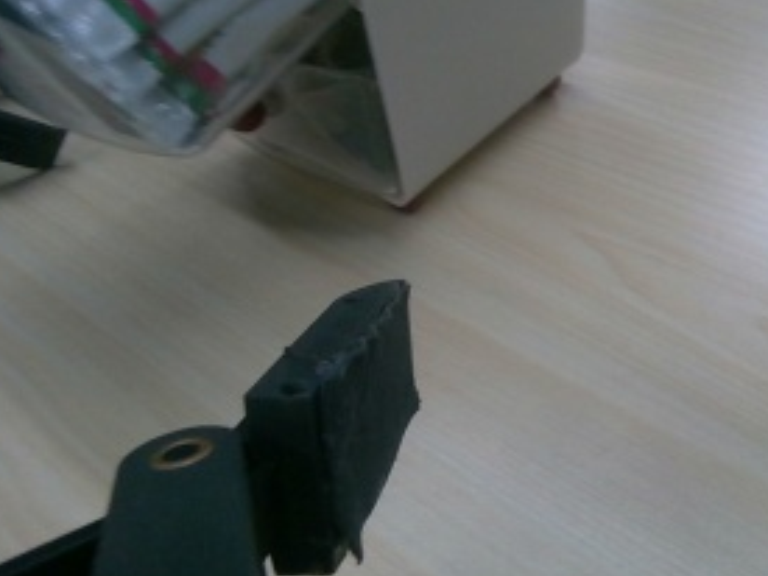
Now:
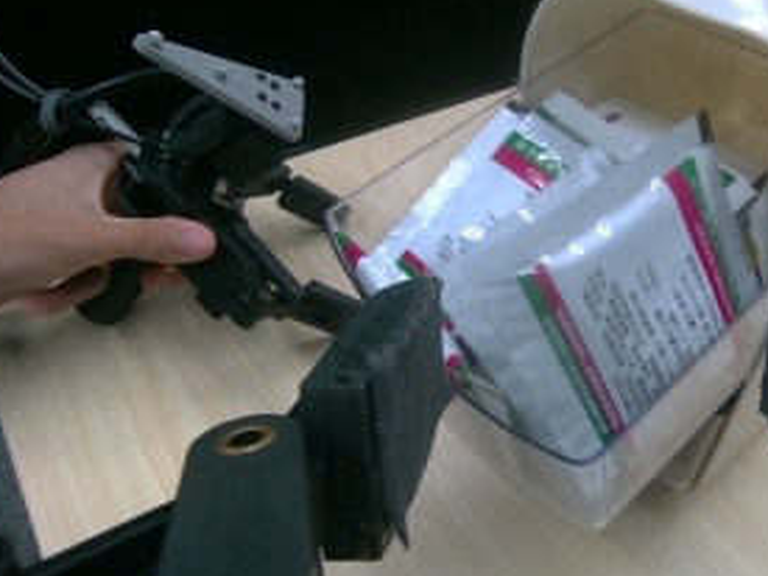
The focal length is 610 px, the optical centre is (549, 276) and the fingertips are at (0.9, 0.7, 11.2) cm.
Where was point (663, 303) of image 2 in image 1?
out of view
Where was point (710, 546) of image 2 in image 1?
[448, 252]
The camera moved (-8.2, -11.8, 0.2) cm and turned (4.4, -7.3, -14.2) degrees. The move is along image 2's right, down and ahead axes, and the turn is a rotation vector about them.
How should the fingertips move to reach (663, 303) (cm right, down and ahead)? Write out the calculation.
Same point in image 1: out of view, so can't triangulate
Depth by eye ≈ 16.3 cm
Right of the camera = (x - centre x) · depth / focal length = (663 - 549) · 16.3 / 610 = 3.0 cm
Down from the camera = (y - centre y) · depth / focal length = (303 - 276) · 16.3 / 610 = 0.7 cm
From the fingertips = (right, down, depth) - fingertips = (3.0, 0.7, 16.3) - (0.9, 0.7, 11.2) = (2.1, 0.0, 5.1) cm
If I closed now, would that point be between the fingertips? no
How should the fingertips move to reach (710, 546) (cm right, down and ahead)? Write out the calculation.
Same point in image 1: (448, 252)
Lens distortion: small
With the camera's turn undone = (448, 252) rotated by (-4.4, 7.3, 14.2) degrees = (529, 284)
Parallax in y = 284 - 546 = -262 px
Pixels from centre = 284 - 276 = 8 px
Depth = (focal length · move down - pixels from centre · move ahead) / parallax = (610 · (-11.8) - 8 · 0.2) / (-262) = (-7198 - 1.6) / (-262) = -7199.6 / (-262) = 27.5 cm
Right of the camera = (x - centre x) · depth / focal length = (710 - 549) · 27.5 / 610 = 7.3 cm
Down from the camera = (y - centre y) · depth / focal length = (546 - 276) · 27.5 / 610 = 12.2 cm
From the fingertips = (right, down, depth) - fingertips = (7.3, 12.2, 27.5) - (0.9, 0.7, 11.2) = (6.4, 11.5, 16.3) cm
If I closed now, would that point be between the fingertips? no
